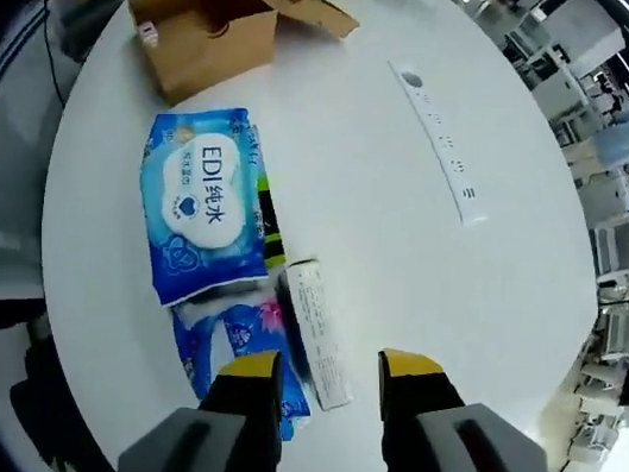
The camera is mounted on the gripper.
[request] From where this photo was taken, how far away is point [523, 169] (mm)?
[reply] 357
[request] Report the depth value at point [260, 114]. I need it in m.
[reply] 0.27
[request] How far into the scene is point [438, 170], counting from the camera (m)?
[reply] 0.30
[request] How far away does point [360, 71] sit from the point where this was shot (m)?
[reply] 0.32
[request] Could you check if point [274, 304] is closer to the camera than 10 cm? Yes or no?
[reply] No.
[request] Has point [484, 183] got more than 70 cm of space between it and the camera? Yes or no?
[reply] No.
